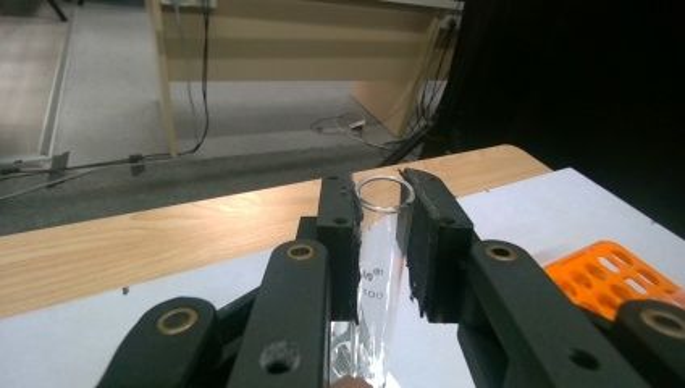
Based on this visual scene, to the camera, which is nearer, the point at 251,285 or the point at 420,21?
the point at 251,285

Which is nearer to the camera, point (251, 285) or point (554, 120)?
point (251, 285)

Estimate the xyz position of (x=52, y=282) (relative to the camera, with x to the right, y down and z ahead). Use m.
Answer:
(-0.224, 0.068, 0.269)

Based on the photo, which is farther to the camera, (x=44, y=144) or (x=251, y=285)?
(x=44, y=144)

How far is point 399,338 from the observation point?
264 mm

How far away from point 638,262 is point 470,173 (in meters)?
0.235

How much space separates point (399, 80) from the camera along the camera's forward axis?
1.768 m

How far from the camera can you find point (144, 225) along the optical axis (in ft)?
1.081

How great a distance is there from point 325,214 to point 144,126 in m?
1.841

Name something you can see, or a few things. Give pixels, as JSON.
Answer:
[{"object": "clear glass test tube", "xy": [377, 249]}]

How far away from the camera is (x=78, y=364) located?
0.211m

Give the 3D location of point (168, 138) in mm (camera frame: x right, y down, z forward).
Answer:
(-729, -235, 1468)

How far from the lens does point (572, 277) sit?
0.943 feet

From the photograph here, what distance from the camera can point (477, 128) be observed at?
56.87 inches

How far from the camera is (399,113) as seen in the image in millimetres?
1881

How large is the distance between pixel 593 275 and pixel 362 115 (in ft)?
6.263

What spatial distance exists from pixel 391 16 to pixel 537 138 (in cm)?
80.2

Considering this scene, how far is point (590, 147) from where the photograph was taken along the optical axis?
3.504 feet
